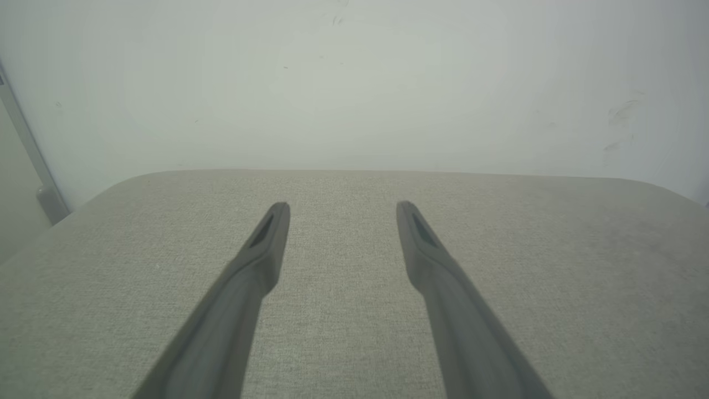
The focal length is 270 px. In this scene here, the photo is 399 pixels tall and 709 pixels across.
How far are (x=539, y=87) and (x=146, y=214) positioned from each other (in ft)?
2.613

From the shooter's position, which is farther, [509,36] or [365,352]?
[509,36]

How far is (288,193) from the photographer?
0.410 metres

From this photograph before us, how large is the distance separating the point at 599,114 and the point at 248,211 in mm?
833

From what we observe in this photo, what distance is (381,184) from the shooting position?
1.478 feet

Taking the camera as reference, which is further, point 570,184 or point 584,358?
point 570,184

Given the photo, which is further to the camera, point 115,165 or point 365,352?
point 115,165

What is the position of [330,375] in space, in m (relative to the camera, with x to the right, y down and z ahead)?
(-0.015, 0.133, 0.190)

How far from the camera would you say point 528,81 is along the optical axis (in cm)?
60.7

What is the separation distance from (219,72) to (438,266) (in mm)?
641

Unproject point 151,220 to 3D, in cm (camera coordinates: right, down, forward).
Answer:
(-25.4, 4.0, 33.9)

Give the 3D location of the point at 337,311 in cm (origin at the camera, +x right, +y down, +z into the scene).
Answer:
(-1.3, 10.5, 23.2)

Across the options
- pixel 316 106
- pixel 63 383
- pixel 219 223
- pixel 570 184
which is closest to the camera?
pixel 63 383

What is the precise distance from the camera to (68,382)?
0.175 m

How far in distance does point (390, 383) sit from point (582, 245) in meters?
0.292

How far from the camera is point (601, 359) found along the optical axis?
0.206 meters

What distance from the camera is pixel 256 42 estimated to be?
547mm

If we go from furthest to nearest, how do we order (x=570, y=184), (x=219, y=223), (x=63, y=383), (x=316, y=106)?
(x=316, y=106), (x=570, y=184), (x=219, y=223), (x=63, y=383)

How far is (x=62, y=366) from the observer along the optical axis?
0.184 meters

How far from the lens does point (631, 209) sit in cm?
41.1

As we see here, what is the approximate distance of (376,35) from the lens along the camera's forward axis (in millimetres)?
551

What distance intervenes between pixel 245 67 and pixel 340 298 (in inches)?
20.68

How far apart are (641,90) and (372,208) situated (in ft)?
2.527
